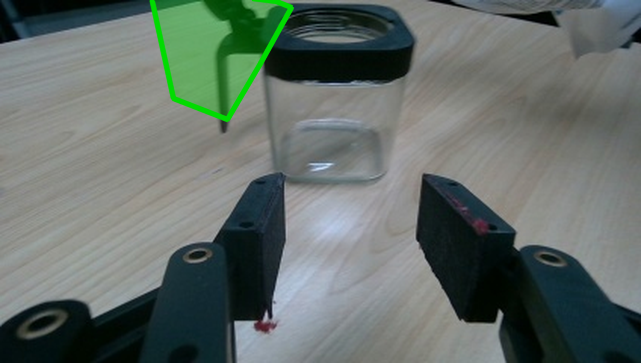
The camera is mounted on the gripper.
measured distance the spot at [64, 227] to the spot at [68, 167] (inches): 2.2
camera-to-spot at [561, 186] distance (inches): 7.9
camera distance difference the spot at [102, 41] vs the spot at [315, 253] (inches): 8.1
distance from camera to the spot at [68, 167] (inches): 8.2
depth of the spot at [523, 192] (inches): 7.7
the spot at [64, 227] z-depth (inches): 6.8
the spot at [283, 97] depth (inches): 6.4
